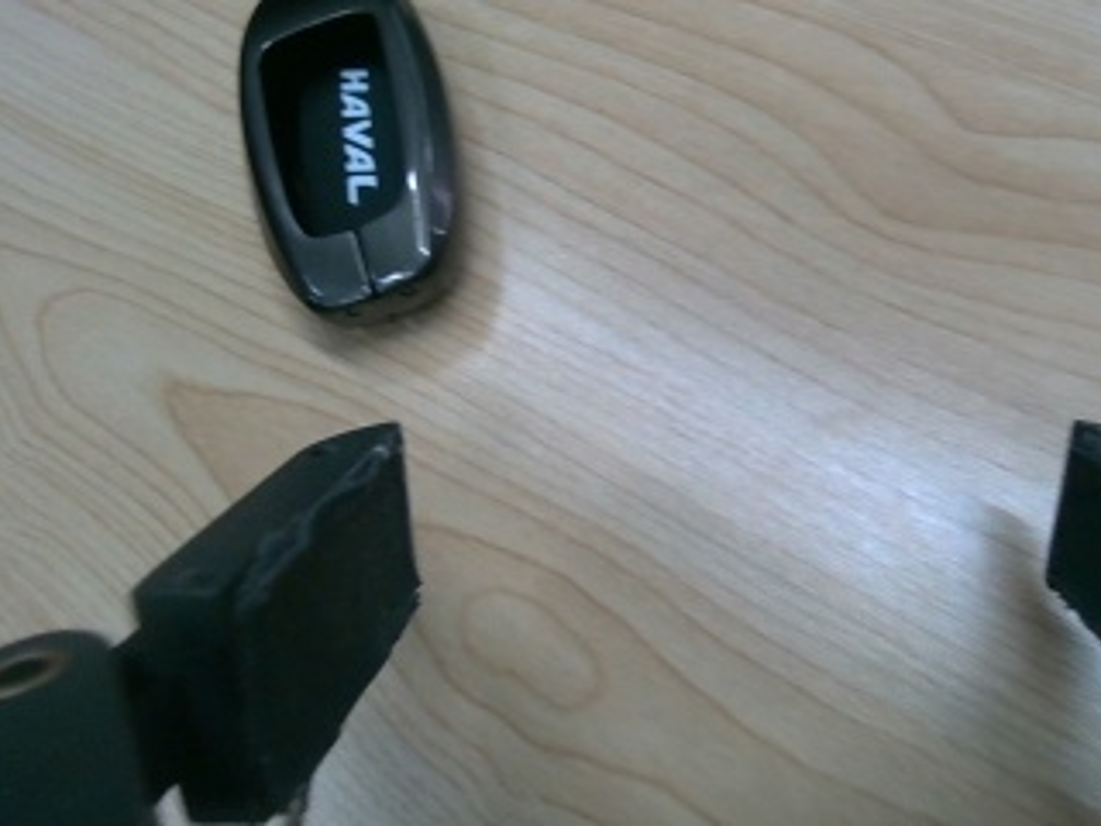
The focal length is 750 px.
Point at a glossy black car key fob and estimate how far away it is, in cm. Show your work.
Position in the image: (345, 115)
Edges: (253, 170), (451, 142)
Size in pixels = sqrt((451 - 253)^2 + (170 - 142)^2) = 200 px
Physical size ≈ 3.8 cm
Depth = focal length * physical size / size in pixels = 750 * 3.8 / 200 = 14.2 cm
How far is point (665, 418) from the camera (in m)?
0.126
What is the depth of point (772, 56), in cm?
15.5
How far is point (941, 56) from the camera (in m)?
0.148
